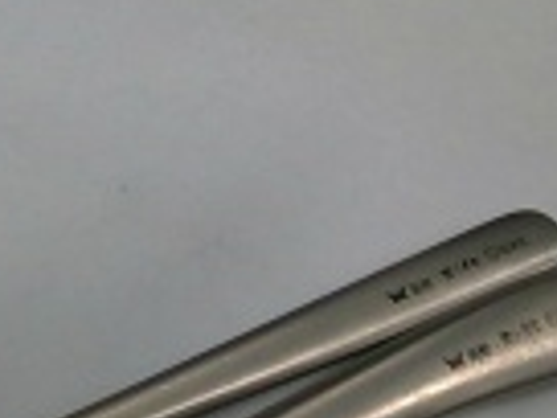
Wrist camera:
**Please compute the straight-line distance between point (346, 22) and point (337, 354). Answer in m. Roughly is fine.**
Point (346, 22) and point (337, 354) are 0.08 m apart.

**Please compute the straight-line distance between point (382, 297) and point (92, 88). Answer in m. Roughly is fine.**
Point (382, 297) and point (92, 88) are 0.07 m apart.

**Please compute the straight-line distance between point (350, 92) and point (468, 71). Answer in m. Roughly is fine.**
Point (350, 92) and point (468, 71) are 0.03 m apart.

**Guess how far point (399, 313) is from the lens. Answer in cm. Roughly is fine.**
Along the camera's viewing axis, point (399, 313) is 14 cm out.

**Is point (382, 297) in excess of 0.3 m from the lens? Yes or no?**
No.

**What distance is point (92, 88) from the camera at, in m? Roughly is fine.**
The range from the camera to point (92, 88) is 0.17 m.

